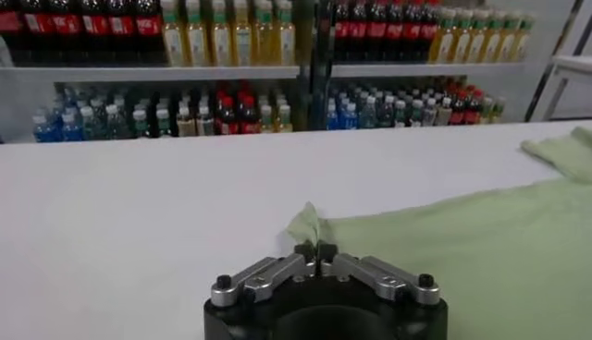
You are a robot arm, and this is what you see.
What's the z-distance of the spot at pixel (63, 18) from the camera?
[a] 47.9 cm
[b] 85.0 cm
[b]
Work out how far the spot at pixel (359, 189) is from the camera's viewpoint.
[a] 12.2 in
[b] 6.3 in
[a]
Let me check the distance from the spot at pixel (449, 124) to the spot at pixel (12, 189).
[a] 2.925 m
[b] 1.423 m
[b]
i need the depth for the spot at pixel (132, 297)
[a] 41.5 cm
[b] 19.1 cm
[b]
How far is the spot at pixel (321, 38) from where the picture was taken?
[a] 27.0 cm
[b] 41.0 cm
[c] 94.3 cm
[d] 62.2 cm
[c]
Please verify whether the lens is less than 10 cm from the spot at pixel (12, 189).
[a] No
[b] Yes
[a]
